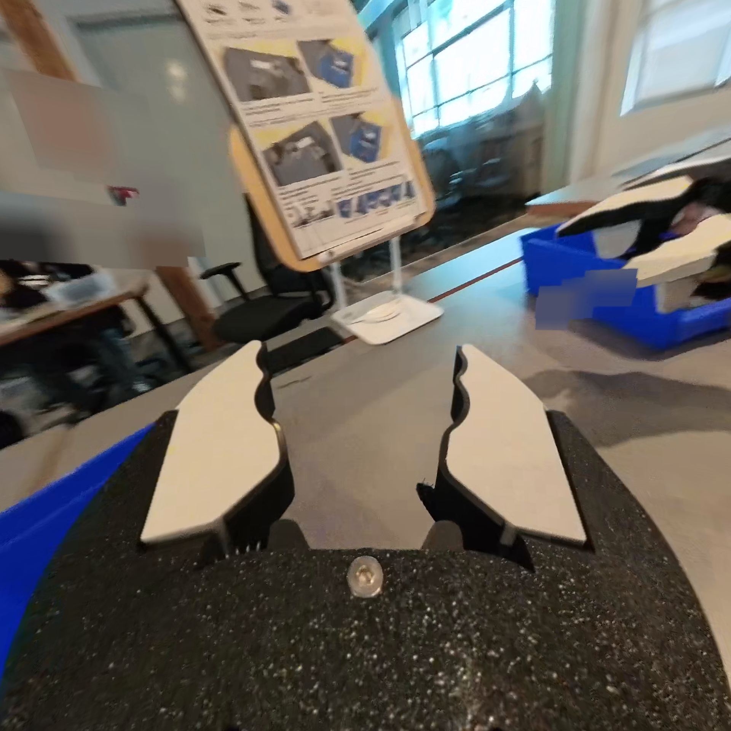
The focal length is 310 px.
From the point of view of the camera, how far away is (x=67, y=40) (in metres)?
2.412

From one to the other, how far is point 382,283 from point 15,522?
2.812m

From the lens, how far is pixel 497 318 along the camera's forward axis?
53.9 centimetres

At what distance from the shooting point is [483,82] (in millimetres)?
4029

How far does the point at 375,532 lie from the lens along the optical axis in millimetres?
282

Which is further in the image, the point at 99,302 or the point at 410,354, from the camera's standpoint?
the point at 99,302

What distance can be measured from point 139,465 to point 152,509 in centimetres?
1.4

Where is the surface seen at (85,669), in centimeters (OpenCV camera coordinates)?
(-3.8, 4.2, 4.2)

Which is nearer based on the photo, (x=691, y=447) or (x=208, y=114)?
(x=691, y=447)

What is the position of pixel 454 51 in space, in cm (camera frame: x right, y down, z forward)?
(121.2, -430.3, 419.9)

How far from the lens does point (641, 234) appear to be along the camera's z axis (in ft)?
0.887

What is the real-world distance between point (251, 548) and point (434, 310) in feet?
1.938

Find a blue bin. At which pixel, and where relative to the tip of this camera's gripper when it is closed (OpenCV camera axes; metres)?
(632, 320), offset (0.347, -0.048, 0.254)

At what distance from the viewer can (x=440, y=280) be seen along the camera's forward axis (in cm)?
74.4

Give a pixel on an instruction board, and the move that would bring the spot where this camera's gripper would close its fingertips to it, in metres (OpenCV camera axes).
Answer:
(316, 130), offset (-0.079, -0.374, 0.358)

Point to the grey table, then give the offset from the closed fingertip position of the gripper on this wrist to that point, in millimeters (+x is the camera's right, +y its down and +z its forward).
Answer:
(356, 435), offset (-11, 98, 246)

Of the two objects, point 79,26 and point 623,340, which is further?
point 79,26

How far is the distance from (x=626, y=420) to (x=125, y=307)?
4.180 metres

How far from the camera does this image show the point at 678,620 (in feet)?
0.155

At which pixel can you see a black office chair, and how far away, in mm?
[269,308], 1618 mm

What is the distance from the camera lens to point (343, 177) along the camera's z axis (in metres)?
0.528
